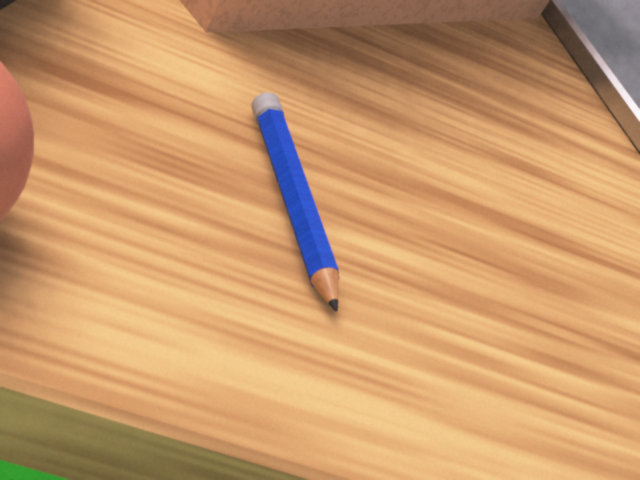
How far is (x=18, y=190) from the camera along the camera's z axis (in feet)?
0.706

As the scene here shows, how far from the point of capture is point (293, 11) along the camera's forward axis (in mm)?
362

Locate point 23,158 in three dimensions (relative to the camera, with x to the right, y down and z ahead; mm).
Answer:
(-63, -17, 212)

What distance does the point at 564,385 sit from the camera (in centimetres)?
29.1

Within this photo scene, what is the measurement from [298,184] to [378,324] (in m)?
0.047

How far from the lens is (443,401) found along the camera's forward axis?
0.265 m

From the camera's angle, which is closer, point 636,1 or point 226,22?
point 226,22

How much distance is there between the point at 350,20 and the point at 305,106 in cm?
6.7

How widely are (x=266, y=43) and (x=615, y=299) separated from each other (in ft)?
0.490

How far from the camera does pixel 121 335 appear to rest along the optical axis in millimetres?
234

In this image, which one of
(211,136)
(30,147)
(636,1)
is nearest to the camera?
(30,147)

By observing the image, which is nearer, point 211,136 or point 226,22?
point 211,136

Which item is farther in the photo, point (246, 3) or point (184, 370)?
point (246, 3)

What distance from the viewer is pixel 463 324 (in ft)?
0.955

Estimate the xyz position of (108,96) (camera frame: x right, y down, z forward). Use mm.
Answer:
(-62, -42, 295)

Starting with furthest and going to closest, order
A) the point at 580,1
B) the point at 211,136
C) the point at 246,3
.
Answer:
the point at 580,1
the point at 246,3
the point at 211,136

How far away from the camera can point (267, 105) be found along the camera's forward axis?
31.2 cm

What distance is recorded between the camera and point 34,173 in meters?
0.259

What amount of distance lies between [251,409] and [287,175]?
82 mm

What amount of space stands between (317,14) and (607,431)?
184mm

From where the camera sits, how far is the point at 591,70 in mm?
447

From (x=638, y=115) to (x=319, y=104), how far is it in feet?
0.513

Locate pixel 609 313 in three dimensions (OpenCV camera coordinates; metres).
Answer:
(0.095, 0.024, 0.327)
